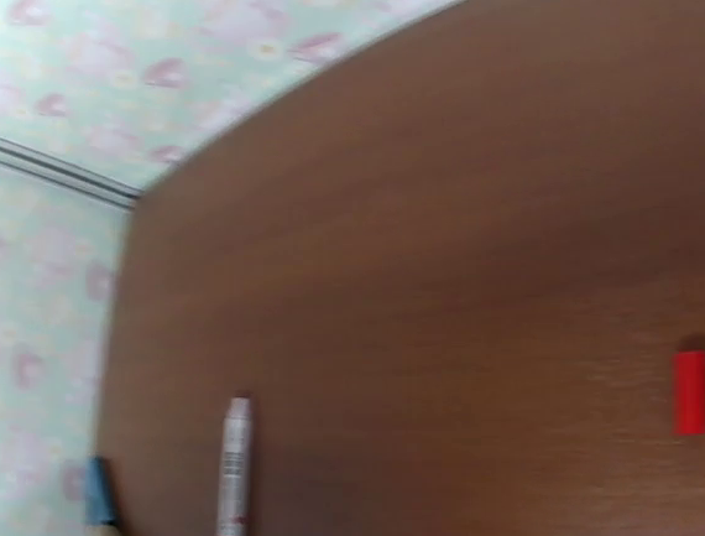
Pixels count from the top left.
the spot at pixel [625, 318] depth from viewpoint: 0.241 m
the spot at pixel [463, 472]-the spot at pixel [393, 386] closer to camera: the spot at pixel [463, 472]
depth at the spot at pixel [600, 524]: 0.213 m
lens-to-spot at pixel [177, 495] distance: 0.466 m
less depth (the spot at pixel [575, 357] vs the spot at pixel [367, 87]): the spot at pixel [575, 357]
